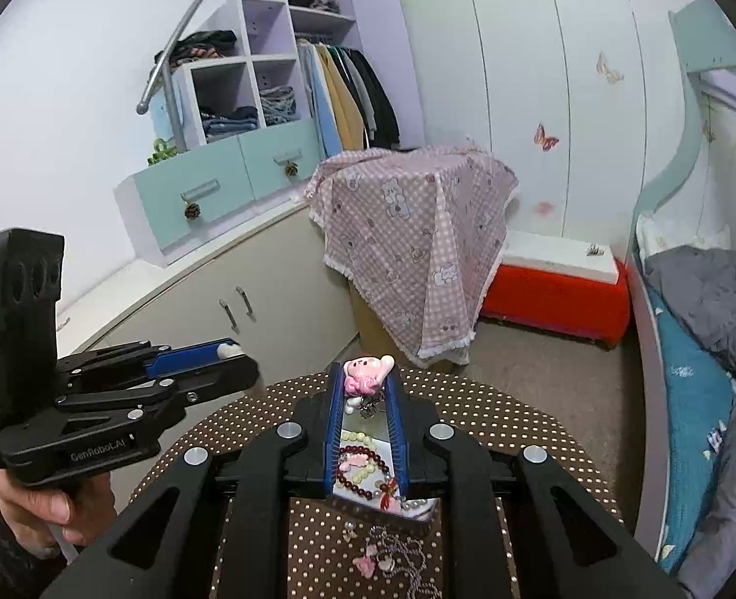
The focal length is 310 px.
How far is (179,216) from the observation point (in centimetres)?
73.3

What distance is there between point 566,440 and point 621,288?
1.113 meters

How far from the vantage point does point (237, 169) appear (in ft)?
2.784

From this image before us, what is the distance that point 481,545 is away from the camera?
41mm

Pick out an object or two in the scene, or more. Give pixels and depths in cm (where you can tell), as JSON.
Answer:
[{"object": "tray", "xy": [424, 514]}, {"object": "pink charm", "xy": [366, 370], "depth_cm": 11.9}]

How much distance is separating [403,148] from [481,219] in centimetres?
59.8

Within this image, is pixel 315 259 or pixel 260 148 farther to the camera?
pixel 315 259

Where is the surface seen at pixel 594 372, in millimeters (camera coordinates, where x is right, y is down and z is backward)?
(1003, 321, -1054)

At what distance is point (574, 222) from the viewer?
1222mm

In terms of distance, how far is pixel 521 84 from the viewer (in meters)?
1.001

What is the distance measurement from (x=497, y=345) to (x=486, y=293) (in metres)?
0.259

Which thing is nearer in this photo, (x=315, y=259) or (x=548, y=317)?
(x=315, y=259)

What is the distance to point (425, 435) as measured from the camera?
78mm

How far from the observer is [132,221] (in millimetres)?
759

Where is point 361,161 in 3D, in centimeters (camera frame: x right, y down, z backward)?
(-2.5, -53.3, -110.1)

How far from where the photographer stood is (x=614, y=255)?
116.1 cm

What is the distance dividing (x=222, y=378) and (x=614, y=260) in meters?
1.633

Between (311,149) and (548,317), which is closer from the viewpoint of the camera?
(311,149)
